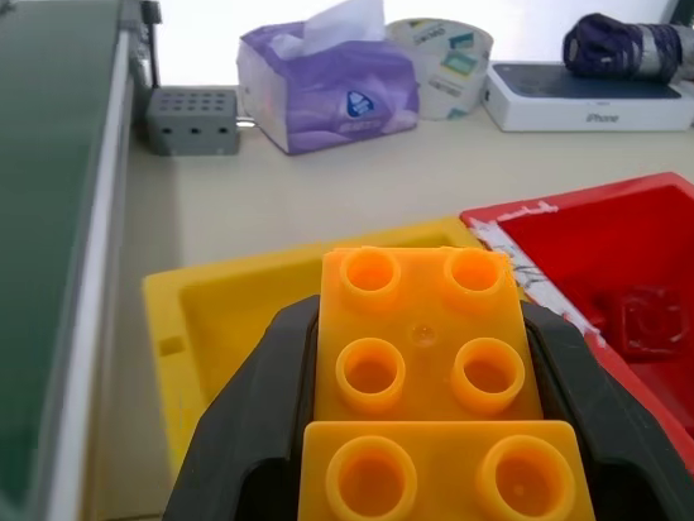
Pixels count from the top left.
At which pixel can you see the conveyor, and how far away, in cm? If something is missing from the image, reply unknown. (x=33, y=218), 19.9 cm
Does the gap between the lens and the block seen at (x=429, y=380) exceed 10 cm? True or false? If something is missing from the image, reply unknown. false
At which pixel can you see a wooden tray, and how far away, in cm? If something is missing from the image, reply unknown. unknown
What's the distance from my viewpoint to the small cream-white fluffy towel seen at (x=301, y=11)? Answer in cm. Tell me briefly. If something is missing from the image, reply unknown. unknown
